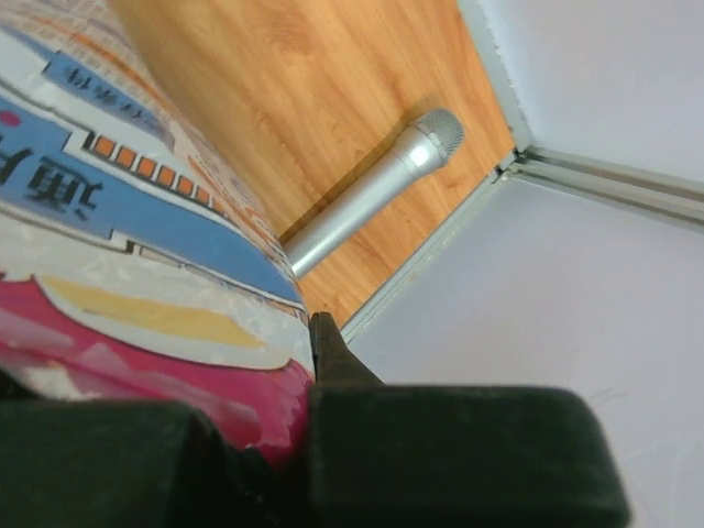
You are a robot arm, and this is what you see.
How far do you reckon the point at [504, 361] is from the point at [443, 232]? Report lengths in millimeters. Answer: About 163 millimeters
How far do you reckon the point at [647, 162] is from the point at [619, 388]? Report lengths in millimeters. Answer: About 217 millimeters
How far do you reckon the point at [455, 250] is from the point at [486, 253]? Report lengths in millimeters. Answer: About 38 millimeters
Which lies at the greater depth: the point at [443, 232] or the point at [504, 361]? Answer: The point at [443, 232]
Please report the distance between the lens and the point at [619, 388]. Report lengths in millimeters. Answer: About 384 millimeters
